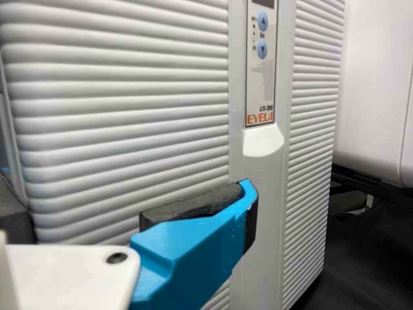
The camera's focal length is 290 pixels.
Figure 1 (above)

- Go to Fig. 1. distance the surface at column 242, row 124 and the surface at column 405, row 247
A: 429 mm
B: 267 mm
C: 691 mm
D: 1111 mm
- A
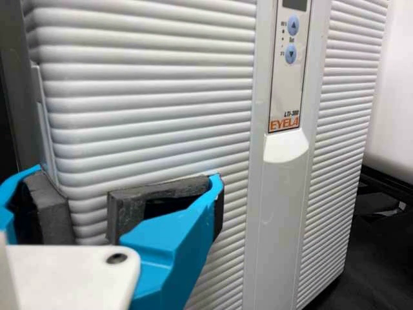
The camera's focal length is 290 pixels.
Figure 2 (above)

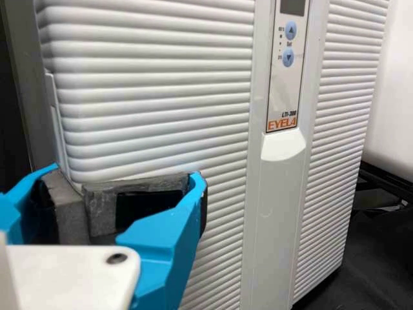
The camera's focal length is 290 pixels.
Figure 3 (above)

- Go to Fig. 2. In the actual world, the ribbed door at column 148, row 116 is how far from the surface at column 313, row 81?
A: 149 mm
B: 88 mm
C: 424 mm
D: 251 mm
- A
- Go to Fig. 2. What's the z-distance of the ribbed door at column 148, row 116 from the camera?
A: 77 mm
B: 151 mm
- B
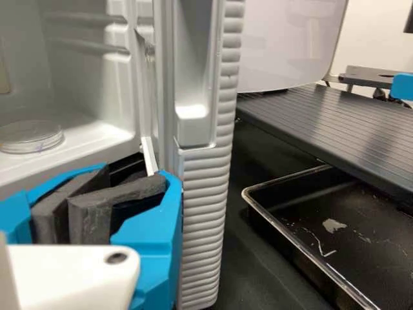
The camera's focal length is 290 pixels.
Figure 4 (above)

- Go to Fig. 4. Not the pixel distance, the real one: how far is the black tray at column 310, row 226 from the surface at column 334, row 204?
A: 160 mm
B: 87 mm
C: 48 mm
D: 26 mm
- B
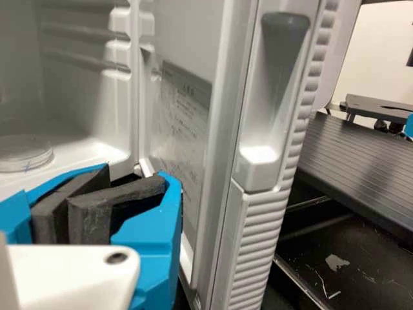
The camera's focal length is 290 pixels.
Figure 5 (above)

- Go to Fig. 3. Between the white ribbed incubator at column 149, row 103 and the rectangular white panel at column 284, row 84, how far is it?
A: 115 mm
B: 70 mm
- A
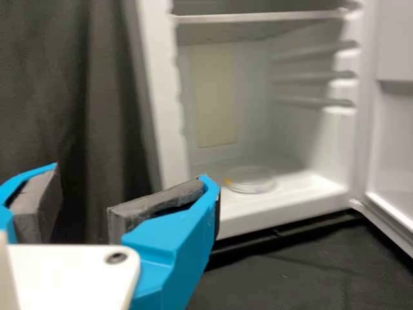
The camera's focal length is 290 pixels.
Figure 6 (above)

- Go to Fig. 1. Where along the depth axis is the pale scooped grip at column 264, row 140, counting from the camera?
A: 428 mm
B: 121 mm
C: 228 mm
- C
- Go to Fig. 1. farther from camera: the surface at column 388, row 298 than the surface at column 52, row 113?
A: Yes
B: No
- A
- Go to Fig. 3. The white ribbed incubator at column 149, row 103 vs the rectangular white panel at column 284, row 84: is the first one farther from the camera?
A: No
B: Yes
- A
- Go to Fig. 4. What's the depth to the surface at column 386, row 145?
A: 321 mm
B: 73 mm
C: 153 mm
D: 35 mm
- A
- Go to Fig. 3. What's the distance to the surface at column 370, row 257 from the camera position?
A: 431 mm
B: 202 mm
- A
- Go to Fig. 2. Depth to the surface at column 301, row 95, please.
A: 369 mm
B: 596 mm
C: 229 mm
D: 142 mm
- C
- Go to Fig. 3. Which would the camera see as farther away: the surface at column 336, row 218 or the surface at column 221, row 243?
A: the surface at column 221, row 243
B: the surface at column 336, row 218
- B
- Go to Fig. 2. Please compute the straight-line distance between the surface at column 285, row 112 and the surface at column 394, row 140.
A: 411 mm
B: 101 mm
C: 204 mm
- C
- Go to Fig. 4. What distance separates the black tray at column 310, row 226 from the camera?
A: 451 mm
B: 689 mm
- A
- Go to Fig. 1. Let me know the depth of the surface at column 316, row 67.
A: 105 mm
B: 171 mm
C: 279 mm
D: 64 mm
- C
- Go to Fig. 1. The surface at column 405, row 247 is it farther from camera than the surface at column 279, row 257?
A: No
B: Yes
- B
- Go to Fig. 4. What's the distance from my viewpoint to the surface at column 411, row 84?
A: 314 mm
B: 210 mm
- A
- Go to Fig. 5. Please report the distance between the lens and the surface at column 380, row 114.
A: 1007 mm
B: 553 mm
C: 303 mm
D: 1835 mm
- B
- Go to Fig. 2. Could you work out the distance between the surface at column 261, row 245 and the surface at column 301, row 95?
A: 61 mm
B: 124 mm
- B
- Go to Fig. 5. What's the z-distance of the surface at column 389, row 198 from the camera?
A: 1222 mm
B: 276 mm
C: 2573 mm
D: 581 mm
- B
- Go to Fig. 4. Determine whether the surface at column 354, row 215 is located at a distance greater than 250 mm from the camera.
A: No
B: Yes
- B
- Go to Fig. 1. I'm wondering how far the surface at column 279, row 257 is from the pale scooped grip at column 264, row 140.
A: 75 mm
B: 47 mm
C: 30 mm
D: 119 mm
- D
